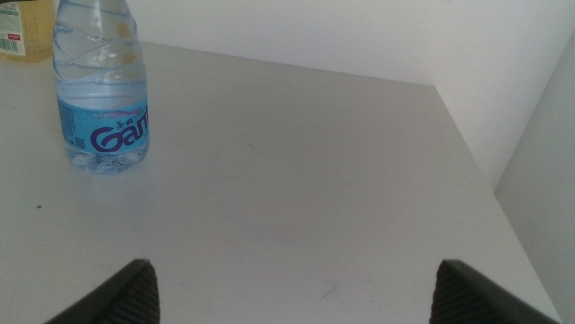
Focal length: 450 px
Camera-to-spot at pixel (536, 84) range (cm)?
65.0 centimetres.
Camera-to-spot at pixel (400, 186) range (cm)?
42.3 centimetres.
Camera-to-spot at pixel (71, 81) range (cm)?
31.6 centimetres.
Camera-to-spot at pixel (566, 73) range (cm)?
60.8 centimetres.
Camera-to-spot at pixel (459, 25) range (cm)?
60.3 centimetres.
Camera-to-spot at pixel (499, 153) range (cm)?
71.0 centimetres.
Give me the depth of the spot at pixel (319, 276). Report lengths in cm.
30.7 centimetres.
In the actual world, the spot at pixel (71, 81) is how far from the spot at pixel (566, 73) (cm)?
59.2 centimetres.
